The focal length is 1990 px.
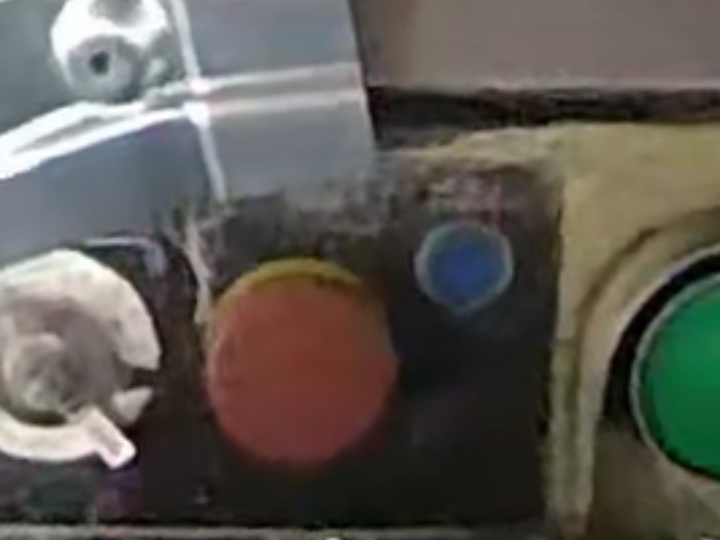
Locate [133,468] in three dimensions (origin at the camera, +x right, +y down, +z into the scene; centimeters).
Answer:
(-7.2, 6.3, 62.7)

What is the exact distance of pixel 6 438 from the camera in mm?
623

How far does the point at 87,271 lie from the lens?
620 millimetres

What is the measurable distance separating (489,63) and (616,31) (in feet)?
0.129

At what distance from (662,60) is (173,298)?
16.6 centimetres

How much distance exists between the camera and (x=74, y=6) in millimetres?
575

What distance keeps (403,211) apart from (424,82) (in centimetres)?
4.0

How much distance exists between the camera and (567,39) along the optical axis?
2.022 feet

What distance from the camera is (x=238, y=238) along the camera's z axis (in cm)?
62.3

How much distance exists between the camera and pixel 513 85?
0.619 meters

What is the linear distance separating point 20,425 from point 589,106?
203mm

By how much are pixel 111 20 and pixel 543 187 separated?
145mm

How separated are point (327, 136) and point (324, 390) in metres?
0.076

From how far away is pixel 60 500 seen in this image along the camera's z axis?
0.629 meters

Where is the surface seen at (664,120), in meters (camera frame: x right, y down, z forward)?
(0.093, -0.046, 0.623)

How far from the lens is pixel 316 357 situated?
0.595 meters

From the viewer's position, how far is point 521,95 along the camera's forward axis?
2.034 ft

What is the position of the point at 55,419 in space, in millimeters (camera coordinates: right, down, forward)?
(-93, 46, 605)

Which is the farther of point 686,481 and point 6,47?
point 686,481
